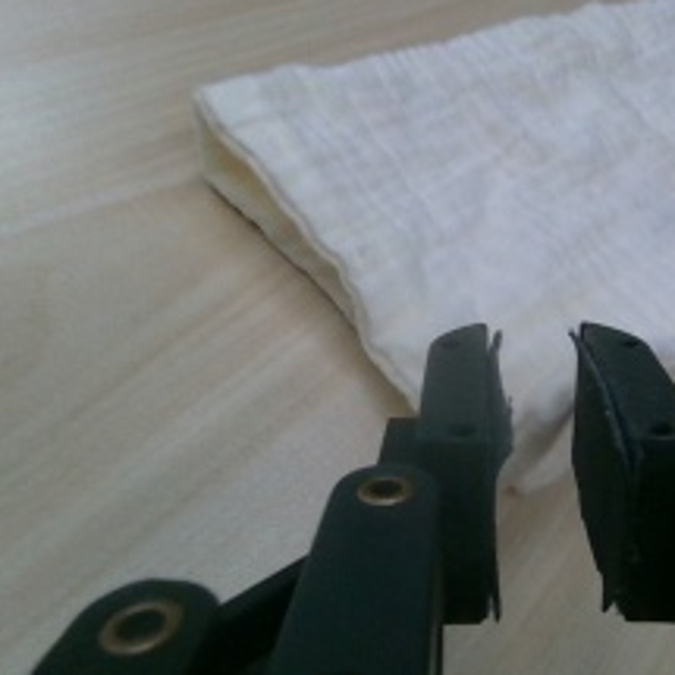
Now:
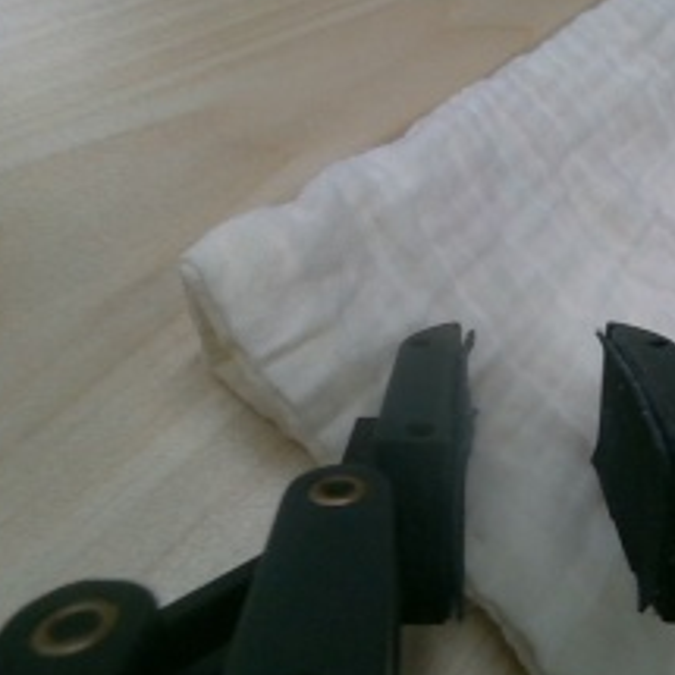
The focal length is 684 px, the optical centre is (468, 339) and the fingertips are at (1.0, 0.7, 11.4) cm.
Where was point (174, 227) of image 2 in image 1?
[187, 265]
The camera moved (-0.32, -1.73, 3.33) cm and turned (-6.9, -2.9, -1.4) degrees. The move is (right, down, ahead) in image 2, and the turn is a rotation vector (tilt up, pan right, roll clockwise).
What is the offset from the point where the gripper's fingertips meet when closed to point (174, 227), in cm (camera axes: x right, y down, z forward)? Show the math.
In image 1: (187, 265)
Lens distortion: small
Corrected for the turn = (187, 265) rotated by (6.9, 2.9, 1.4) degrees = (224, 176)
Parallax in y = 176 - 227 = -51 px
Pixels from centre = 176 - 339 = -163 px
Depth = (focal length × move down - pixels from centre × move ahead) / parallax = (684 × (-1.73) - (-163) × 3.33) / (-51) = (-1183.32 - (-542.79)) / (-51) = -640.53 / (-51) = 12.6 cm
Right of the camera = (x - centre x) × depth / focal length = (174 - 468) × 12.6 / 684 = -5.4 cm
Down from the camera = (y - centre y) × depth / focal length = (227 - 339) × 12.6 / 684 = -2.1 cm
Offset = (right, down, depth) - fingertips = (-5.4, -2.1, 12.6) - (1.0, 0.7, 11.4) = (-6.4, -2.8, 1.2) cm
Between the fingers? no
